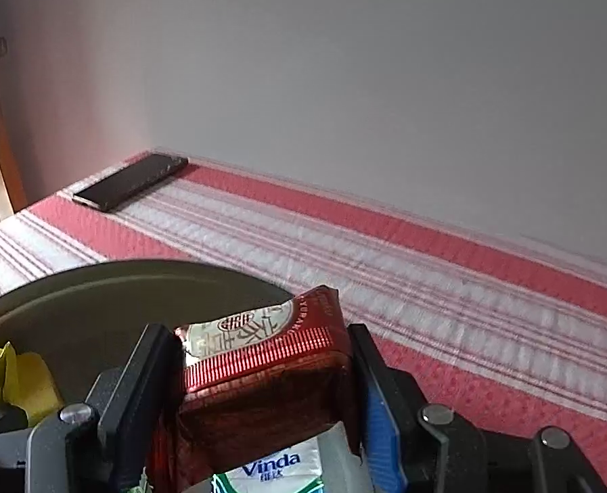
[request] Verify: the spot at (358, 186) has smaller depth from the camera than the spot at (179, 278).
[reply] no
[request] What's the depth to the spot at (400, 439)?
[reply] 7 centimetres
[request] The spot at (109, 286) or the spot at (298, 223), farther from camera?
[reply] the spot at (298, 223)
